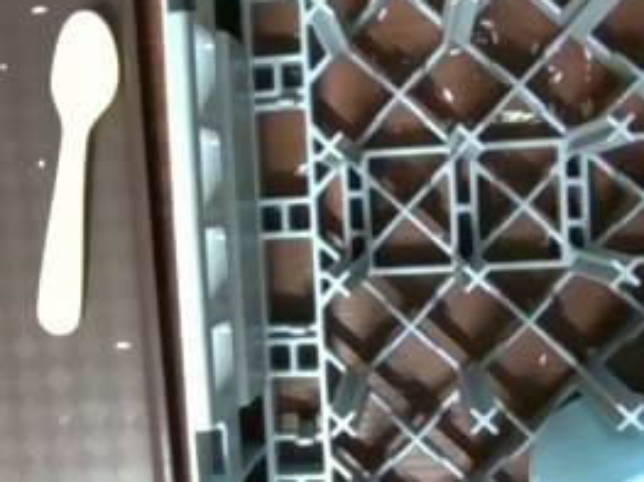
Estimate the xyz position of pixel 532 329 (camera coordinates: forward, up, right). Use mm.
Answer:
(362, -40, 96)

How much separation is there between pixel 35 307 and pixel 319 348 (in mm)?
152

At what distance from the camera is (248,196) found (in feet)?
1.203

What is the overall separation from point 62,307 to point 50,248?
30mm

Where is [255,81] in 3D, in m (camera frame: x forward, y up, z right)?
(0.384, 0.076, -0.032)

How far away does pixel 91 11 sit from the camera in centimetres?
39.9

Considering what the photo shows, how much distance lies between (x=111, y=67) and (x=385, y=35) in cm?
13.5

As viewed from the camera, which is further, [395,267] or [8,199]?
[8,199]

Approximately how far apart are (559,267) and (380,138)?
103 millimetres

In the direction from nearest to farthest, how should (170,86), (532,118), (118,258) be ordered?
(170,86) < (532,118) < (118,258)

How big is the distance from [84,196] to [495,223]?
0.203 metres

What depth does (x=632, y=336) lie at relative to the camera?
360 millimetres

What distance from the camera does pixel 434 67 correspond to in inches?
14.98

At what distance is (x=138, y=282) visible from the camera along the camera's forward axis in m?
0.401

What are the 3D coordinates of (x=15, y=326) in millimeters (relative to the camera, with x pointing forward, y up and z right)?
(411, -45, -160)

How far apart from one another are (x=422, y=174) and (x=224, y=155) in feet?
0.318

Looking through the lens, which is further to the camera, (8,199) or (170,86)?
(8,199)

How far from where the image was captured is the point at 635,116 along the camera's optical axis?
366 millimetres

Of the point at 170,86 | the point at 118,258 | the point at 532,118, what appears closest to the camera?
the point at 170,86

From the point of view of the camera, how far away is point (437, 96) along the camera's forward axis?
382 mm

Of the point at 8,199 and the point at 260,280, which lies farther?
the point at 8,199

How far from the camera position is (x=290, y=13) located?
38.2cm

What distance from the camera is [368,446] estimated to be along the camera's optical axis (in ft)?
1.287
